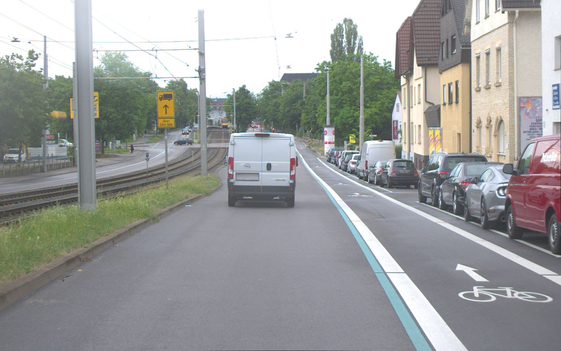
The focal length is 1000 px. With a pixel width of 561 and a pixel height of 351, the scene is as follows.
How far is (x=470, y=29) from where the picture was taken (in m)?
54.0

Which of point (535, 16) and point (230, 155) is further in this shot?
point (535, 16)

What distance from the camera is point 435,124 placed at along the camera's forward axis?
76.5 m

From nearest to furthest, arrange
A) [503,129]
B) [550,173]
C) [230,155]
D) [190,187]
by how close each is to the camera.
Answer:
1. [550,173]
2. [230,155]
3. [190,187]
4. [503,129]

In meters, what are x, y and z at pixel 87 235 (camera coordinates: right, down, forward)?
(-2.98, 0.99, 15.58)

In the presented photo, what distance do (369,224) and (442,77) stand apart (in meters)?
55.4

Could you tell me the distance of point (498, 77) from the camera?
49462mm

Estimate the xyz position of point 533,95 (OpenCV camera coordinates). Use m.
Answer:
(11.15, -3.31, 43.81)

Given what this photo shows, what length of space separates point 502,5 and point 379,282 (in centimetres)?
3706

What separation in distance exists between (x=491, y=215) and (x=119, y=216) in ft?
26.4

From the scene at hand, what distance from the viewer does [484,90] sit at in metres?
53.0

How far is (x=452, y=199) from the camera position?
96.9 feet

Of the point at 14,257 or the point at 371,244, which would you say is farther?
the point at 371,244

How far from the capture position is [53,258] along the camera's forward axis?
42.4 ft

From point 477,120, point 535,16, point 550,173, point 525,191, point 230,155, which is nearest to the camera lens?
point 550,173

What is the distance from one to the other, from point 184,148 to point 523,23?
57.5ft

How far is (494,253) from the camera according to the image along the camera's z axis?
1613 centimetres

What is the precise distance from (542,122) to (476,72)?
1374cm

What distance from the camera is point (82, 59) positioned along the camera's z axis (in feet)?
63.9

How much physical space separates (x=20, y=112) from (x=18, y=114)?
28cm

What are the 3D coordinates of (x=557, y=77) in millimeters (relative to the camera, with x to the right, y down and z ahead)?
(10101, -3379, 36280)

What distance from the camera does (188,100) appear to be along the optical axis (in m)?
34.5

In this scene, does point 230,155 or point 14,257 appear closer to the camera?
point 14,257
